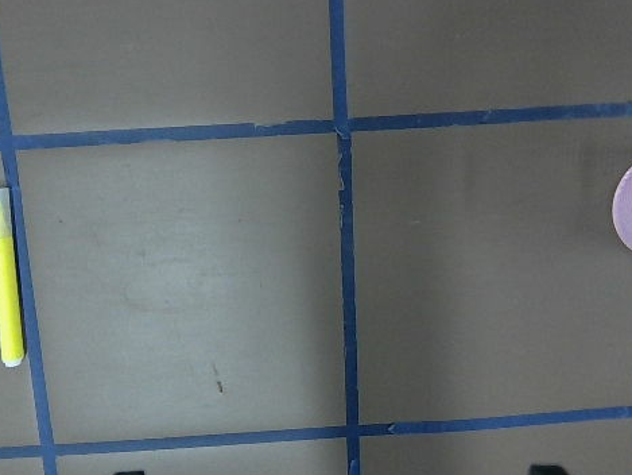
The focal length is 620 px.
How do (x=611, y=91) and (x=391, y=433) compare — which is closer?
(x=611, y=91)

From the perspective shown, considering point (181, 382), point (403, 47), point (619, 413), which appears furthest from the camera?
point (619, 413)

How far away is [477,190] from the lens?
470 mm

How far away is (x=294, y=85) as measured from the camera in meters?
0.45

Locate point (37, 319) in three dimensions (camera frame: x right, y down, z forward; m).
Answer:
(-0.211, 0.062, 0.461)

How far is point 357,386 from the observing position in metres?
0.49

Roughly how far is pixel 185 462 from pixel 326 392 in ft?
0.42

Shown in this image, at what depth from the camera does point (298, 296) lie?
473 mm

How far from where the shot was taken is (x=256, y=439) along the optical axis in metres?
0.49

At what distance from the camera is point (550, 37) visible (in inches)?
17.92

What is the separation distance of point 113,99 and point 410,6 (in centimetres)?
21.8

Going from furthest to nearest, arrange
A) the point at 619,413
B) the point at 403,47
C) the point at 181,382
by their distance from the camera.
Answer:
the point at 619,413, the point at 181,382, the point at 403,47

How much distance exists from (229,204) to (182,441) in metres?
0.19

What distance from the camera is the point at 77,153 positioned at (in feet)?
1.45

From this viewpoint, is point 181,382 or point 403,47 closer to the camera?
point 403,47

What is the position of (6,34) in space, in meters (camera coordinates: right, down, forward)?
(-0.214, -0.140, 0.426)

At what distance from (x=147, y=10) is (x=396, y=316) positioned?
0.937 feet

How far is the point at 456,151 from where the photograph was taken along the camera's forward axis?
0.46 metres

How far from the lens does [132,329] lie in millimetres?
468

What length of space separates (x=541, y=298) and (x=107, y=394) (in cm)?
34.3

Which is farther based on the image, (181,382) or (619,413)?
(619,413)

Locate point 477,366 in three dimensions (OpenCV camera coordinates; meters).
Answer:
(0.126, 0.101, 0.494)

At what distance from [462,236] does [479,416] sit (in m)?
0.15
